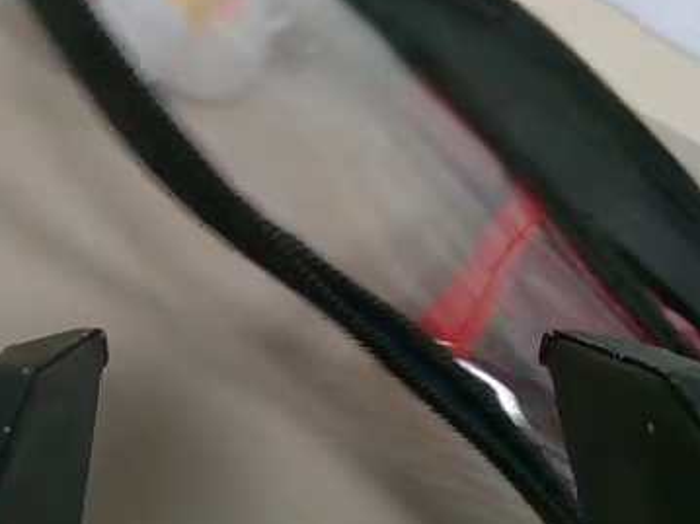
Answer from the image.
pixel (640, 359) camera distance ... 0.085 m.
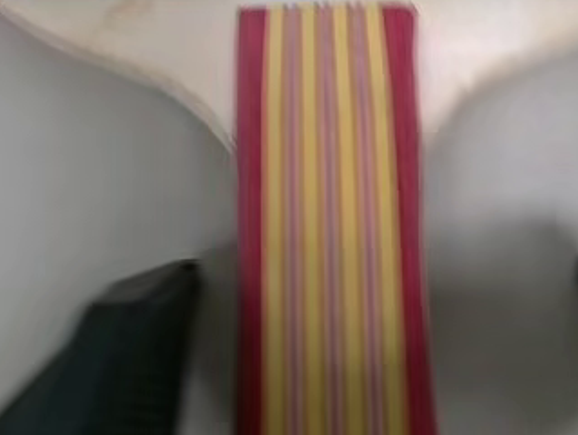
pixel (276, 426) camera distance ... 0.085 m.
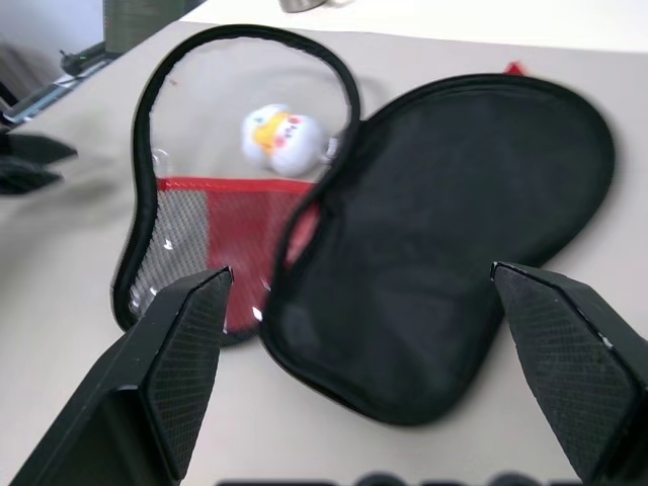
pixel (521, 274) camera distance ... 0.093 m.
